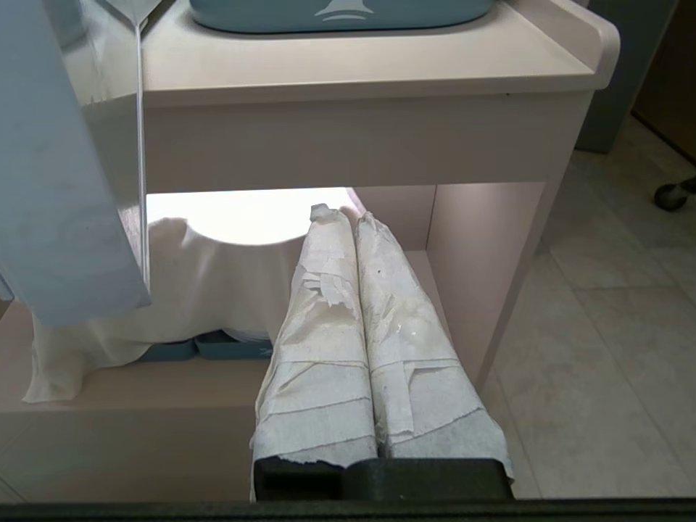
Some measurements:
So how far away from us is the surface at (241,163) in this picture? Use inches. Digits only. -> 16.9
Let me know the depth of the surface at (430,118). Use inches. Digits only. -> 16.2
Checking: how far is the surface at (77,186) from my camera right now? Use inches. Digits only. -> 5.2
Estimate how far the surface at (77,186) lies from the surface at (92,483) in the physical scene. Use inches. Digits only. -> 37.4
What's the distance between the surface at (67,251) and the surface at (277,228)? Use inches. Digits only. -> 19.1
Seen from the camera, which is farther off, the surface at (277,228) or the surface at (92,483)? -> surface at (92,483)
